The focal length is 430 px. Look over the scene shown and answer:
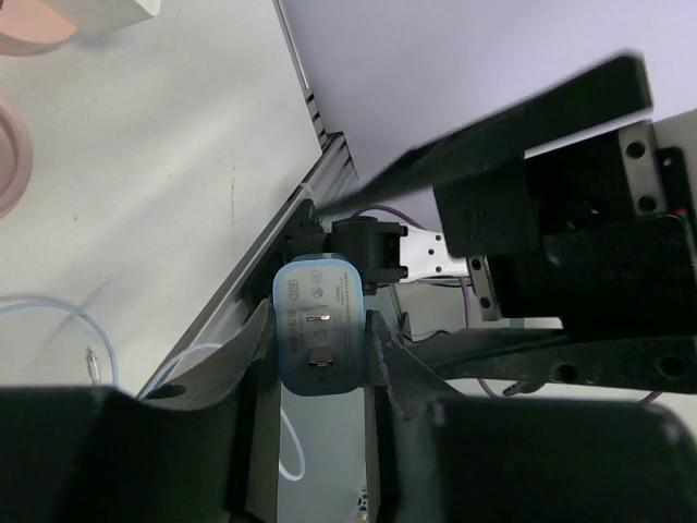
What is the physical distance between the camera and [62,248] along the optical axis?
288mm

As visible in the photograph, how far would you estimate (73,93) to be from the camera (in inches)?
11.79

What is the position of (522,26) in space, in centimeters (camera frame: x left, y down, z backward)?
(-23.2, -31.5, -55.9)

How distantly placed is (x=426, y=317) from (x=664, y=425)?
40.03 inches

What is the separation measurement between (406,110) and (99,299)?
0.53m

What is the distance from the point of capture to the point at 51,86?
11.23 inches

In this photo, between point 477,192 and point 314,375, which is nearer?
point 314,375

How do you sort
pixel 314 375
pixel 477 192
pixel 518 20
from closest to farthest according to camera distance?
pixel 314 375
pixel 477 192
pixel 518 20

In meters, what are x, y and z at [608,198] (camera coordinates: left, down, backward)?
(-0.100, -0.025, -0.161)

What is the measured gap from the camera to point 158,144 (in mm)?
368

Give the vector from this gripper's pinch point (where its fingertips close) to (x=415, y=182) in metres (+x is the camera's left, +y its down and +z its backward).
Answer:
(-0.032, -0.049, -0.012)

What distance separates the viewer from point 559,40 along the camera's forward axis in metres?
0.56

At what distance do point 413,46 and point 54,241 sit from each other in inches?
20.96

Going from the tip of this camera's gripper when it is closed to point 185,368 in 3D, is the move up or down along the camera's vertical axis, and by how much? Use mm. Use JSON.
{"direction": "down", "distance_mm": 78}

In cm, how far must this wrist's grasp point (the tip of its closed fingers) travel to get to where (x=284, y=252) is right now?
37.8

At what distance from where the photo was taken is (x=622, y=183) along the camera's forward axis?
157 millimetres

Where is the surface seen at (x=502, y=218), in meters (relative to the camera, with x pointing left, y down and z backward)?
(-0.065, -0.019, -0.178)

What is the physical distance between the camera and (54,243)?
284mm

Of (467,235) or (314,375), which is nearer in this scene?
(314,375)

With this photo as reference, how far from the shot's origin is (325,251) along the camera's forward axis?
0.51 meters

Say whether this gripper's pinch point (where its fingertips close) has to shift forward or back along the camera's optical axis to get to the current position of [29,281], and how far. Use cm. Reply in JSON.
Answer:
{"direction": "forward", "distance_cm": 12.0}

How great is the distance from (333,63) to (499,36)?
9.59 inches

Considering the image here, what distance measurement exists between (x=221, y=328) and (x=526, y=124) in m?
0.36

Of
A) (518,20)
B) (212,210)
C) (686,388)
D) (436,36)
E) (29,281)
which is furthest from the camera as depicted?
(436,36)

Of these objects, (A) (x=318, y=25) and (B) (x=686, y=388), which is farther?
(A) (x=318, y=25)

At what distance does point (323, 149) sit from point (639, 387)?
2.018 feet

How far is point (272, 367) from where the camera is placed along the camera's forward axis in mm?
90
